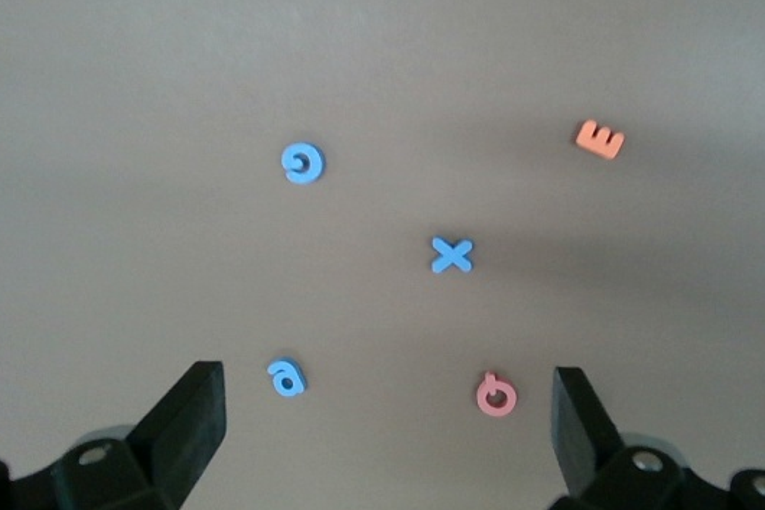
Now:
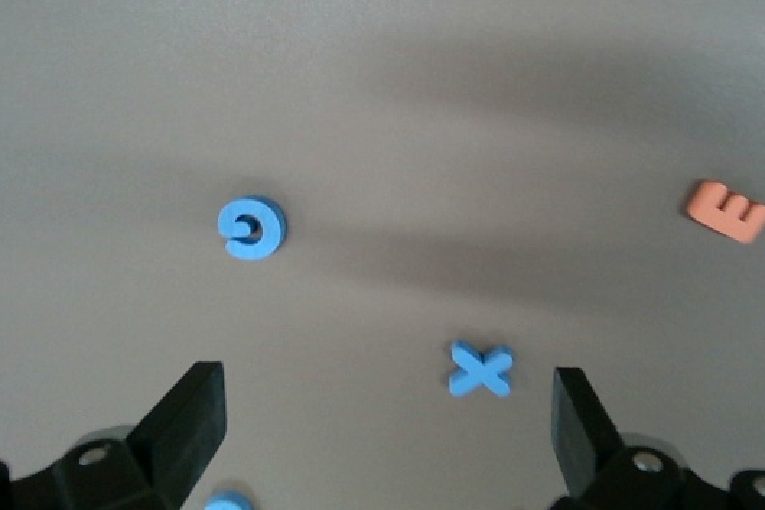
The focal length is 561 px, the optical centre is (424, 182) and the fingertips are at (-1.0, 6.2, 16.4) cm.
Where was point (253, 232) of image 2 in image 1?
[304, 165]
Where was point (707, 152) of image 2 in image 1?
[583, 102]
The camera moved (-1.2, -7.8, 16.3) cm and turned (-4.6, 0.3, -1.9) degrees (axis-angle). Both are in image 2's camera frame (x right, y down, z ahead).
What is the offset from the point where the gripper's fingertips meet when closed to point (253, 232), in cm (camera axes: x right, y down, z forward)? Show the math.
In image 1: (304, 165)
Lens distortion: small
Without the rotation = (304, 165) rotated by (4.6, -0.3, 1.9) degrees = (302, 116)
Parallax in y = 116 - 232 = -116 px
Pixels from centre = 116 - 182 = -66 px
Depth = (focal length * move down - pixels from centre * move ahead) / parallax = (561 * (-7.8) - (-66) * 16.3) / (-116) = (-4375.8 - (-1075.8)) / (-116) = -3300 / (-116) = 28.4 cm
Right of the camera = (x - centre x) * depth / focal length = (253 - 424) * 28.4 / 561 = -8.7 cm
Down from the camera = (y - centre y) * depth / focal length = (232 - 182) * 28.4 / 561 = 2.5 cm
Offset = (right, down, depth) - fingertips = (-8.7, 2.5, 28.4) - (-1.0, 6.2, 16.4) = (-7.7, -3.7, 12.0) cm
Would the fingertips close on that exact spot? no
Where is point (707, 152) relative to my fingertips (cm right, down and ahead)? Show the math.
In image 1: (583, 102)
Lens distortion: small
Without the rotation = (583, 102) rotated by (4.6, -0.3, 1.9) degrees = (585, 61)
Parallax in x = 585 - 707 = -122 px
Pixels from centre = 585 - 424 = 161 px
Depth = (focal length * move right - pixels from centre * move ahead) / parallax = (561 * (-1.2) - 161 * 16.3) / (-122) = (-673.2 - 2624.3) / (-122) = -3297.5 / (-122) = 27.0 cm
Right of the camera = (x - centre x) * depth / focal length = (707 - 424) * 27.0 / 561 = 13.6 cm
Down from the camera = (y - centre y) * depth / focal length = (152 - 182) * 27.0 / 561 = -1.4 cm
Offset = (right, down, depth) - fingertips = (13.6, -1.4, 27.0) - (-1.0, 6.2, 16.4) = (14.6, -7.6, 10.6) cm
Would the fingertips close on that exact spot? no
